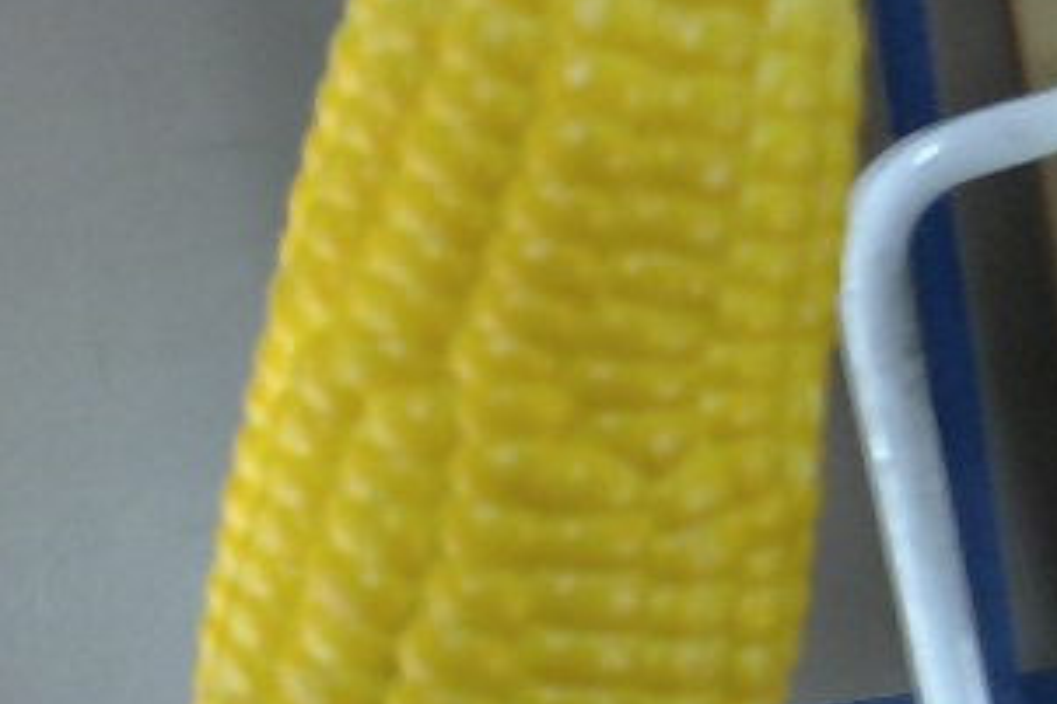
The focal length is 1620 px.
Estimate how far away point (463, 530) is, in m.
0.115
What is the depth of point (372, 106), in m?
0.117
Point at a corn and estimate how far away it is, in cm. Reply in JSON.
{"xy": [509, 586], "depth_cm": 11.5}
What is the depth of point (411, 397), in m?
0.116
